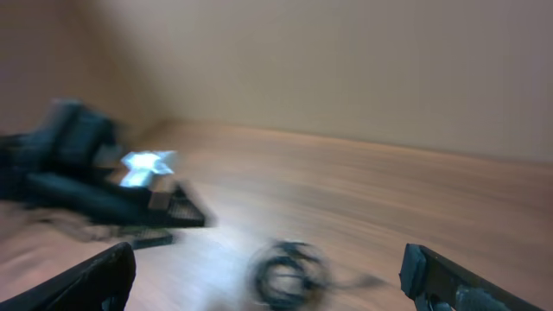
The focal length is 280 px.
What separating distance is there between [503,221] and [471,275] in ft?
1.66

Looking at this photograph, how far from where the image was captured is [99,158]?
1.039 feet

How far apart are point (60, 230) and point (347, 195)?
2.387ft

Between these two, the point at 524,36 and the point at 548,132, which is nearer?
the point at 524,36

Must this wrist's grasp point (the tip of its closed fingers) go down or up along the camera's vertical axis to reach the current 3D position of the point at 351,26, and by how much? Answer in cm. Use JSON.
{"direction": "up", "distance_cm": 28.2}

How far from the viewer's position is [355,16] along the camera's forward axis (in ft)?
1.71

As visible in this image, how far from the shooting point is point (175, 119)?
1064mm

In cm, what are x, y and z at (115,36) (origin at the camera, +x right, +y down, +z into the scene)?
(-52.8, -39.4, 92.7)

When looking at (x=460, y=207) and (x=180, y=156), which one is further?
(x=180, y=156)

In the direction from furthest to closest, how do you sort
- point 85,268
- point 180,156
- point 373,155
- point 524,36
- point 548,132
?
point 180,156
point 373,155
point 548,132
point 524,36
point 85,268

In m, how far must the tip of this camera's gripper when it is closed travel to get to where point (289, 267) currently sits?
0.42

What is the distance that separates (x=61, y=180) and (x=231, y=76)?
56.8 cm

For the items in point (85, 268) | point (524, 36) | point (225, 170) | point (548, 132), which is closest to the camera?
point (85, 268)

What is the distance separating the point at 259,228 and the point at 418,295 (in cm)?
49.6

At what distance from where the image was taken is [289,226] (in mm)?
552

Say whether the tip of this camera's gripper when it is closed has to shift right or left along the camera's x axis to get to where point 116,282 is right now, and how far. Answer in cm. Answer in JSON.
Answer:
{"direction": "left", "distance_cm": 4.7}

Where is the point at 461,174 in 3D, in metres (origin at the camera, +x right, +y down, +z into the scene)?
(0.368, 0.038, 0.543)

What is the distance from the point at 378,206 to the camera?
53.6cm

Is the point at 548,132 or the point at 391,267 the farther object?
the point at 548,132

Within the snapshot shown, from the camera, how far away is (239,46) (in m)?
0.71

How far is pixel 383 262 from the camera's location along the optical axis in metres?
0.45

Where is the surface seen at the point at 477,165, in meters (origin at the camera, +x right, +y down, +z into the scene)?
(0.403, 0.021, 0.550)

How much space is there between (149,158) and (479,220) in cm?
53.6

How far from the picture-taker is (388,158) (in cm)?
62.6

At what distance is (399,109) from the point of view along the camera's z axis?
1.954ft

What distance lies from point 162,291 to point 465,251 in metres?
0.52

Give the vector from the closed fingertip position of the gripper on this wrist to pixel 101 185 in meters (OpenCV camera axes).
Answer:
(-0.194, 0.000, 0.220)
